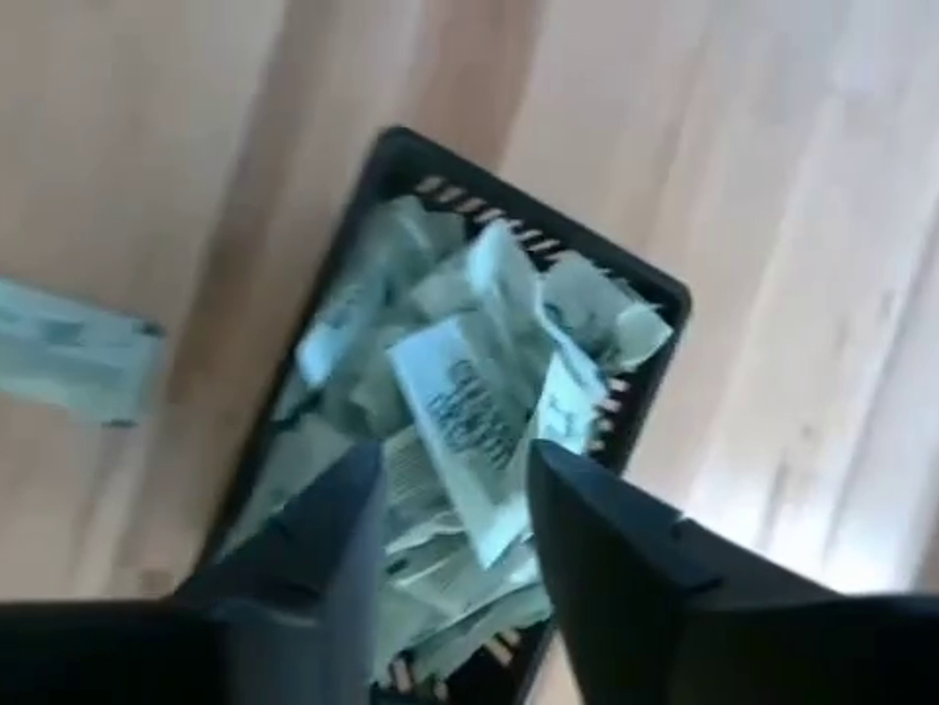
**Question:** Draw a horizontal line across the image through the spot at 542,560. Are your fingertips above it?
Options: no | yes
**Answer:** yes

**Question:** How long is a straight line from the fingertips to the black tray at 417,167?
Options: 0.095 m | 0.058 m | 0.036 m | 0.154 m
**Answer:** 0.095 m

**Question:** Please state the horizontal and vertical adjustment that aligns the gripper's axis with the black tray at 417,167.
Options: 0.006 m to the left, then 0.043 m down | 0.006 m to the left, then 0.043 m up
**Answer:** 0.006 m to the left, then 0.043 m up

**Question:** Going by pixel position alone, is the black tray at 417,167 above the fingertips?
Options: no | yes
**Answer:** yes

